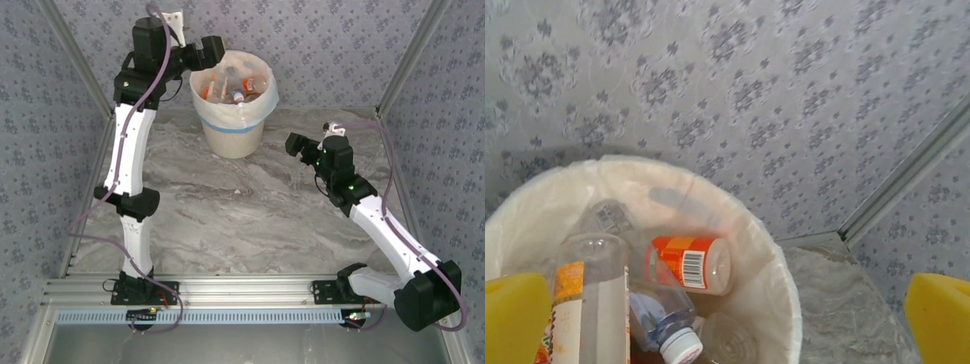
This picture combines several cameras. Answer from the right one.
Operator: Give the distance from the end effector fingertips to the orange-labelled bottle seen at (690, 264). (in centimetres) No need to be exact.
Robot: Distance is 29 cm.
